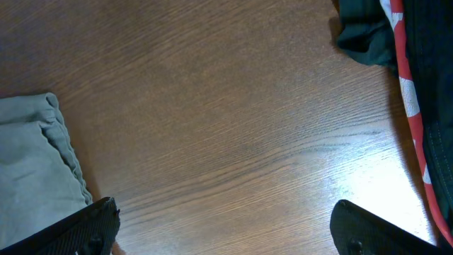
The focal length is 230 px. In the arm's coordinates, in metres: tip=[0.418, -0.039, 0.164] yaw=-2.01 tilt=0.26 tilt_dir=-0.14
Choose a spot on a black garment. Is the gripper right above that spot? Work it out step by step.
Black garment: at (428, 15)
Spot straight below the gripper: (236, 129)
Gap right in the image ~ 0.161 m
Gap up in the image ~ 0.111 m
Image right, in the arm's axes = (cos(yaw), sin(yaw)) = (cos(-2.01), sin(-2.01)) = (-0.425, -0.905)
Image up, in the arm's axes = (-sin(yaw), cos(yaw)) = (0.905, -0.425)
Move = gap right * image right + gap up * image up = 0.161 * (-0.425, -0.905) + 0.111 * (0.905, -0.425) = (0.032, -0.193) m
Goal = tip + move = (0.418, -0.039) + (0.032, -0.193) = (0.450, -0.232) m
Length of the move = sqrt(0.032**2 + (-0.193)**2) = 0.196 m
Lined up (within 0.02 m)? 0.196 >= 0.02, so no
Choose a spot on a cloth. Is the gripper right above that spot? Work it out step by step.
Cloth: at (365, 40)
Spot straight below the gripper: (236, 129)
Gap right in the image ~ 0.126 m
Gap up in the image ~ 0.097 m
Image right, in the arm's axes = (cos(yaw), sin(yaw)) = (cos(-2.01), sin(-2.01)) = (-0.425, -0.905)
Image up, in the arm's axes = (-sin(yaw), cos(yaw)) = (0.905, -0.425)
Move = gap right * image right + gap up * image up = 0.126 * (-0.425, -0.905) + 0.097 * (0.905, -0.425) = (0.034, -0.155) m
Goal = tip + move = (0.418, -0.039) + (0.034, -0.155) = (0.452, -0.194) m
Length of the move = sqrt(0.034**2 + (-0.155)**2) = 0.159 m
Lined up (within 0.02 m)? 0.159 >= 0.02, so no
